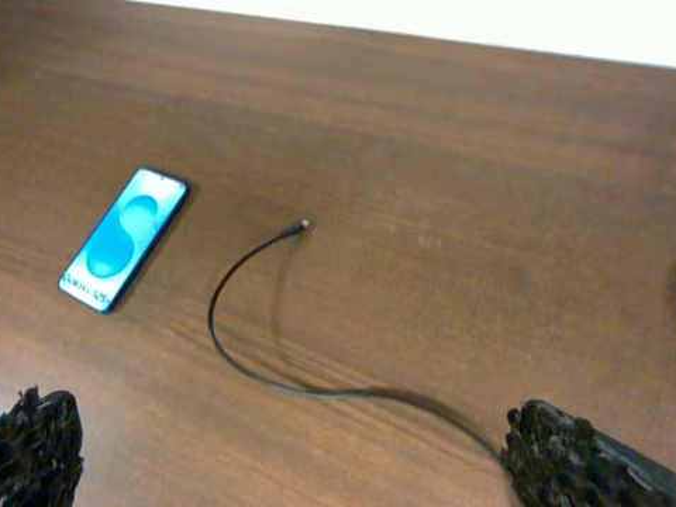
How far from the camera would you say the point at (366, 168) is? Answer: Roughly 0.472 m from the viewpoint.
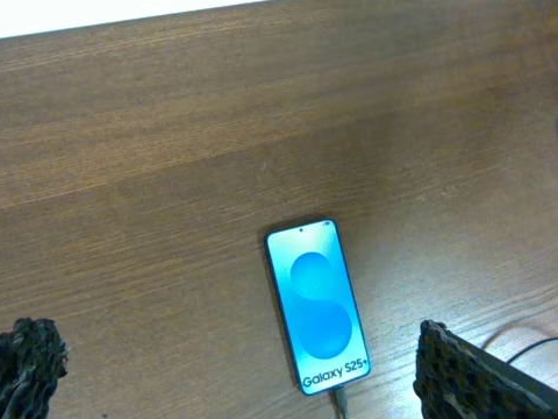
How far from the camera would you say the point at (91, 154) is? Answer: Roughly 0.326 m from the viewpoint.
